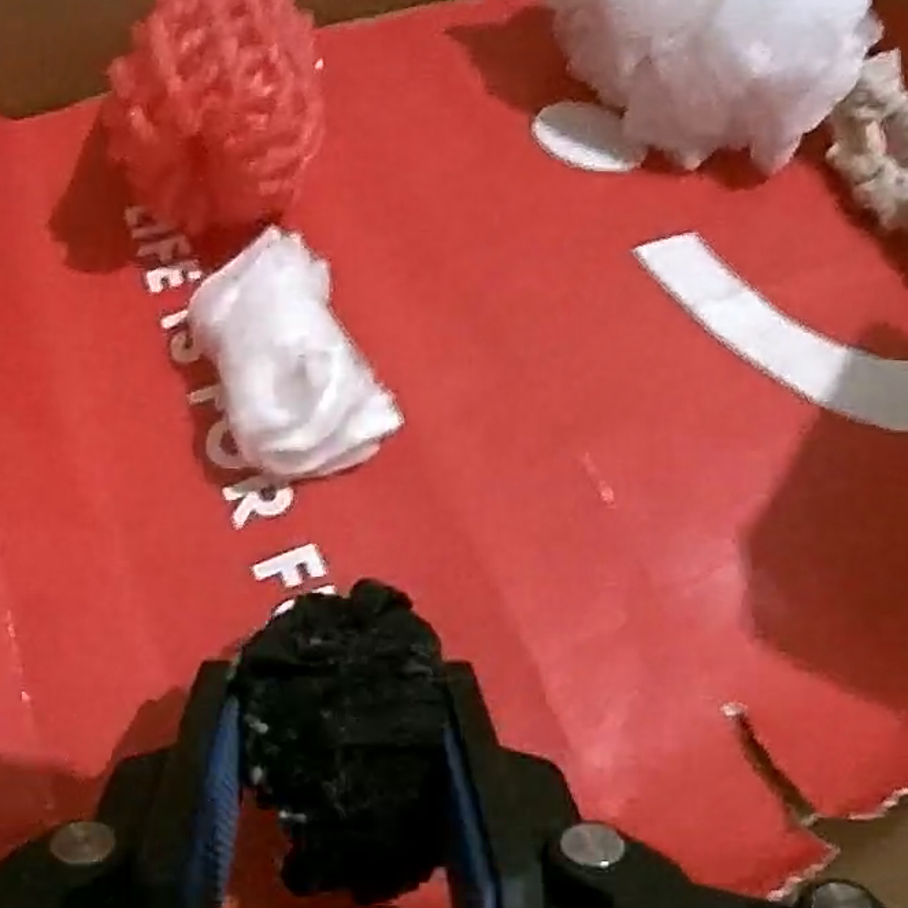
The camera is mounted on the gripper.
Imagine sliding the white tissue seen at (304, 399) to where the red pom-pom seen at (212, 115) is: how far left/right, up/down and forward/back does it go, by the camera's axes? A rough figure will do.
left 2 cm, then up 6 cm, then forward 1 cm
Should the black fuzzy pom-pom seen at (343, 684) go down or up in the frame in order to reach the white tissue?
up
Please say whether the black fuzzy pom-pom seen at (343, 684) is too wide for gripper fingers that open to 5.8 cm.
no
